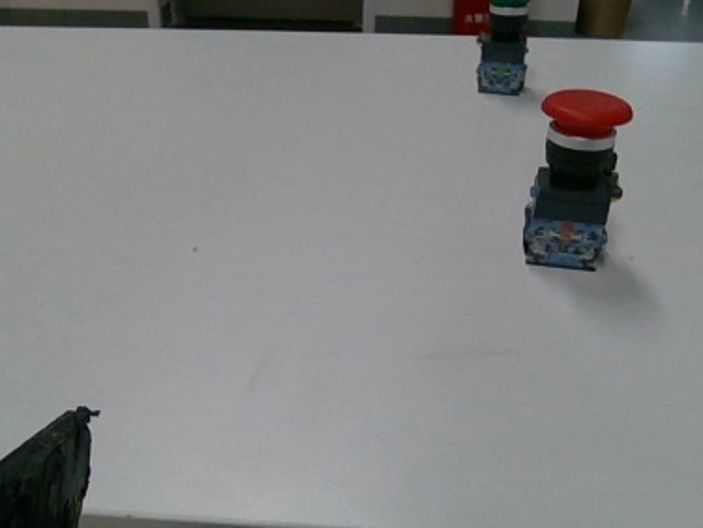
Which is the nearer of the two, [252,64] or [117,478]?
[117,478]

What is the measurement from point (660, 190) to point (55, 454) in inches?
16.17

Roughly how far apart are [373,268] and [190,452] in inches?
5.39

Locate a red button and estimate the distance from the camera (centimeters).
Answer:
[576, 178], 32.5 centimeters

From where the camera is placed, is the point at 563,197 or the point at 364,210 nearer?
the point at 563,197

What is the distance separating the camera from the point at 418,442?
25.4 centimetres

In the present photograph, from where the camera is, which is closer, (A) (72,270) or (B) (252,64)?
(A) (72,270)

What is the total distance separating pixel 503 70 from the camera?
22.35 inches

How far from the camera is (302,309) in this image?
322mm

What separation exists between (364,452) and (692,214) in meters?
0.26

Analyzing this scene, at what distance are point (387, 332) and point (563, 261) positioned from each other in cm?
9.9

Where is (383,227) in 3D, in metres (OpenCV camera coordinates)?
(0.016, -0.019, 0.388)

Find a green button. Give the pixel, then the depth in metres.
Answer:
[510, 36], 0.556 metres

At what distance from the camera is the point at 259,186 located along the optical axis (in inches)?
16.92

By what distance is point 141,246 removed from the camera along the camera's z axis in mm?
367

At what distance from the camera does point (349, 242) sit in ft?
1.23

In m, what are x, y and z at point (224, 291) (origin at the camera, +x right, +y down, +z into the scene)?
(-0.057, 0.012, 0.333)

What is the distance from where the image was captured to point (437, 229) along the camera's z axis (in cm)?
38.7

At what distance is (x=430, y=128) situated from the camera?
1.689 feet
